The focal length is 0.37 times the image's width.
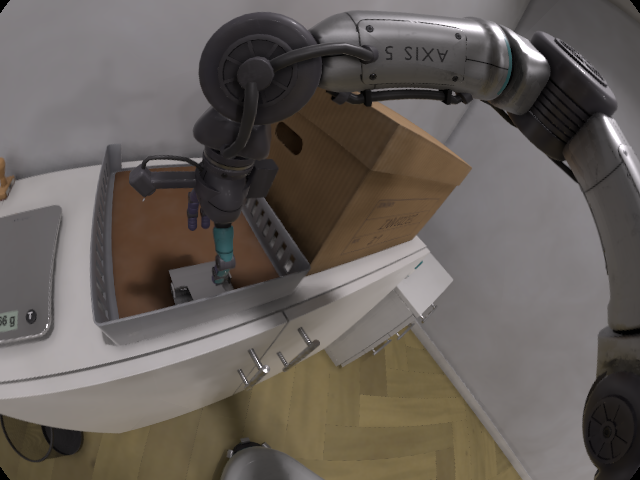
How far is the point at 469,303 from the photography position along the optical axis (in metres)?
1.18

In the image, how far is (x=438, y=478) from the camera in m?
0.71

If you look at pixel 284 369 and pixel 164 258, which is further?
pixel 284 369

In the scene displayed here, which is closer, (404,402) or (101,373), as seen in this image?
(101,373)

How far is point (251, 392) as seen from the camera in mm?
837

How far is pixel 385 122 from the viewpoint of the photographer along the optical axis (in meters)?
0.21

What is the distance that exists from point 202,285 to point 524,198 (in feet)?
4.50

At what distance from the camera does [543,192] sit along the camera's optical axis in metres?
0.79

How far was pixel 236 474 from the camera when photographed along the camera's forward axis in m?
0.41

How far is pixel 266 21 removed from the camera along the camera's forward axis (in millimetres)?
68

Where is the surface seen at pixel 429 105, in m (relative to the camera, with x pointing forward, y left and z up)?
(0.819, -0.466, 0.572)

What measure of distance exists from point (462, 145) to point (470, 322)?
1046 millimetres

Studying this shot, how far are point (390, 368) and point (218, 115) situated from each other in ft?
4.76

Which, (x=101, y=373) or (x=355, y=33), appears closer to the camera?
(x=355, y=33)

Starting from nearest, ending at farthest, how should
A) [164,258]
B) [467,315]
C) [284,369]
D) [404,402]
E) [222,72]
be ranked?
[222,72]
[164,258]
[284,369]
[404,402]
[467,315]

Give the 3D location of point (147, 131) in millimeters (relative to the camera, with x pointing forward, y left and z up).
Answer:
(359, 355, 223)

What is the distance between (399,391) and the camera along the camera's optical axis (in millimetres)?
1106

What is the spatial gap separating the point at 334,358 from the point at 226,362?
3.037ft

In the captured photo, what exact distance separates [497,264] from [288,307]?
1.25m

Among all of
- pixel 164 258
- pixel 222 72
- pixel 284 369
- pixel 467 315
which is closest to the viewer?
pixel 222 72

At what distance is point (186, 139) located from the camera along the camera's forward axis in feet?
1.42

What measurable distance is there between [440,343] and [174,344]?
1.60 meters

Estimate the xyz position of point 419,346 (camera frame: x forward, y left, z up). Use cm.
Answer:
(141.5, -68.4, -73.3)
